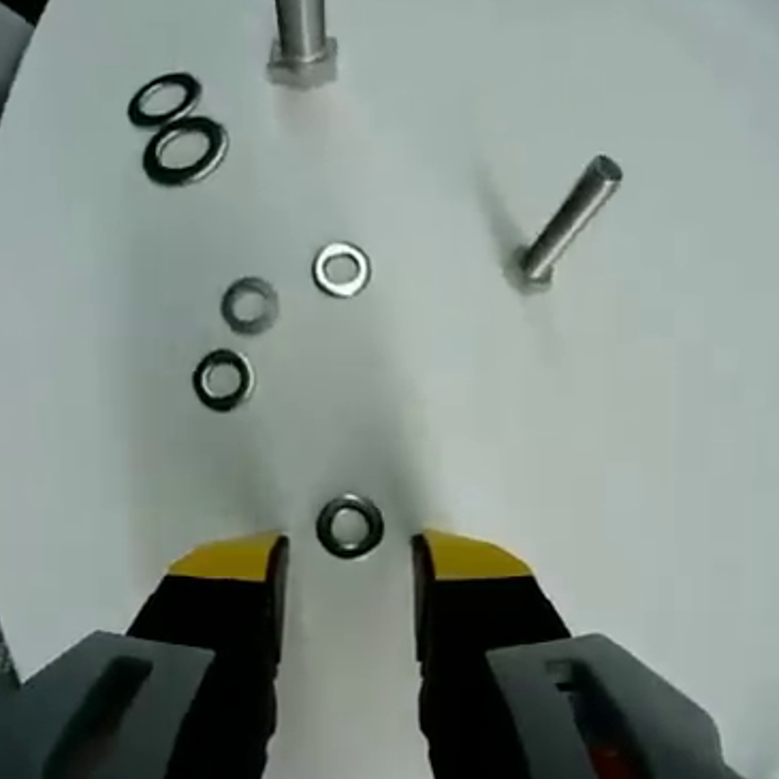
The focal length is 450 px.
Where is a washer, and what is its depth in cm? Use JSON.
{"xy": [348, 526], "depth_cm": 12.3}
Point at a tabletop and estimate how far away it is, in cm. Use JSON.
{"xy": [684, 466], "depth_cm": 12.2}
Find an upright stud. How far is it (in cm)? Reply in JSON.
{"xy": [299, 13], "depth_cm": 14.0}
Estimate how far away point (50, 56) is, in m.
0.20
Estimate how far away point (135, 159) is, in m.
0.17
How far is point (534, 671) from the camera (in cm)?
5.1
